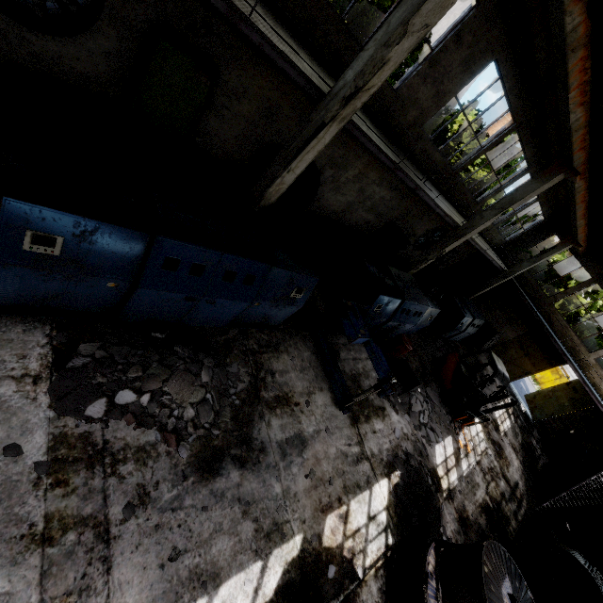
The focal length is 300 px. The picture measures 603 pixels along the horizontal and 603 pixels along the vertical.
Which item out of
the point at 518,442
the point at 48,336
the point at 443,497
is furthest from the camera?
the point at 518,442

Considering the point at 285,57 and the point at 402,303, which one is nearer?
the point at 285,57

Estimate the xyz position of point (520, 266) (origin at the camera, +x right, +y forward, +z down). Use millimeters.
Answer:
(14009, 19281, -2260)

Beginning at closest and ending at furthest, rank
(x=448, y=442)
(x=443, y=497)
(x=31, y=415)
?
(x=31, y=415) → (x=443, y=497) → (x=448, y=442)

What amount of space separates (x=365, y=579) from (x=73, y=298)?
7.08 metres

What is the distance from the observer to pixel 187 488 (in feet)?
14.6

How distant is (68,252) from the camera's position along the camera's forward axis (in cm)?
372

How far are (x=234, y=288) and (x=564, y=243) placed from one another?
21.2m

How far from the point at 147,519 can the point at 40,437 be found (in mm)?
1700

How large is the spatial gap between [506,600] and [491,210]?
11.6 metres

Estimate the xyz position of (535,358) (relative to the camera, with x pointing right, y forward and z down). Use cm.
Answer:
(1644, 2117, 400)

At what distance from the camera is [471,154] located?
42.3 feet

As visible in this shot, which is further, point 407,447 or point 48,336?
point 407,447

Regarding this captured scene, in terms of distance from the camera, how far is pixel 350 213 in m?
13.7

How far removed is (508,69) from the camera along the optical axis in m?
9.70

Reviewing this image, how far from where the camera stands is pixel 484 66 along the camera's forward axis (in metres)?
9.35

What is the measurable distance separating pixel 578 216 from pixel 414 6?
14.6 metres

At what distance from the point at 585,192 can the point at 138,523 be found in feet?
58.0

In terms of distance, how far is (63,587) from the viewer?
3.20 m

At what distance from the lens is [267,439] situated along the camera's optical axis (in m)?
5.81

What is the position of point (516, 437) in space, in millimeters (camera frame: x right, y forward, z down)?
(11849, 16594, 7493)

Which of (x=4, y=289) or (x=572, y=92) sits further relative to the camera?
(x=572, y=92)

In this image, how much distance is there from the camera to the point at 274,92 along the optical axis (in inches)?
320
